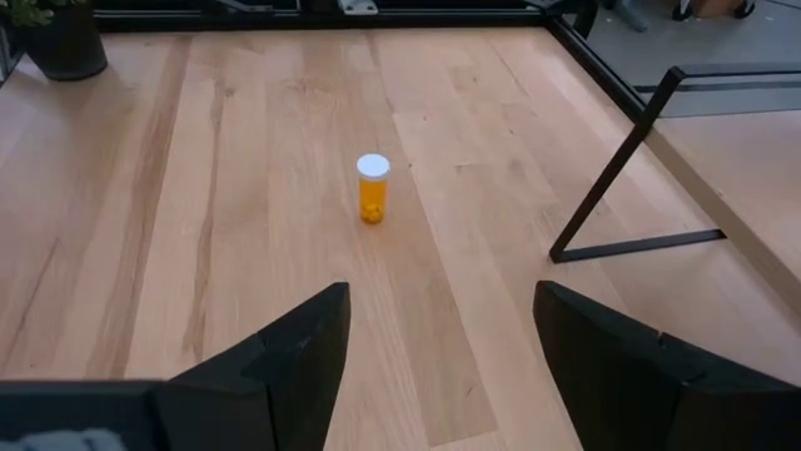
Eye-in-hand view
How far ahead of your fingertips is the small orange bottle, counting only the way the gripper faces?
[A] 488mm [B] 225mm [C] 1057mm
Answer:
[B] 225mm
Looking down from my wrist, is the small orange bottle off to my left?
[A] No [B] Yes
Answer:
[B] Yes
